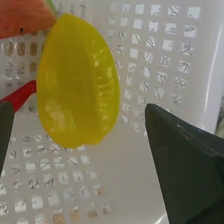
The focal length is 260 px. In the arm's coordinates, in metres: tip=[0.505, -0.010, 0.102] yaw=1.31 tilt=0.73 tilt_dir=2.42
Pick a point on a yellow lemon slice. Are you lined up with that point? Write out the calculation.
Yellow lemon slice: at (73, 89)
Spot straight below the gripper: (63, 96)
Gap right in the picture ≈ 0.006 m
Gap up in the picture ≈ 0.004 m
Picture right, in the arm's axes = (cos(yaw), sin(yaw)) = (cos(1.31), sin(1.31)) = (0.258, 0.966)
Picture up, in the arm's axes = (-sin(yaw), cos(yaw)) = (-0.966, 0.258)
Move = gap right · picture right + gap up · picture up = 0.006 · (0.258, 0.966) + 0.004 · (-0.966, 0.258) = (-0.002, 0.007) m
Target = tip + move = (0.505, -0.010) + (-0.002, 0.007) = (0.503, -0.003) m
Length of the move = √((-0.002)² + 0.007²) = 0.007 m
Lined up (within 0.02 m)? 0.007 < 0.02, so yes
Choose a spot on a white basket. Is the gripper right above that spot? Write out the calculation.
White basket: at (185, 16)
Spot straight below the gripper: (63, 96)
Gap right in the picture ≈ 0.063 m
Gap up in the picture ≈ 0.052 m
Picture right, in the arm's axes = (cos(yaw), sin(yaw)) = (cos(1.31), sin(1.31)) = (0.258, 0.966)
Picture up, in the arm's axes = (-sin(yaw), cos(yaw)) = (-0.966, 0.258)
Move = gap right · picture right + gap up · picture up = 0.063 · (0.258, 0.966) + 0.052 · (-0.966, 0.258) = (-0.034, 0.074) m
Target = tip + move = (0.505, -0.010) + (-0.034, 0.074) = (0.471, 0.064) m
Length of the move = √((-0.034)² + 0.074²) = 0.081 m
Lined up (within 0.02 m)? 0.081 ≥ 0.02, so no
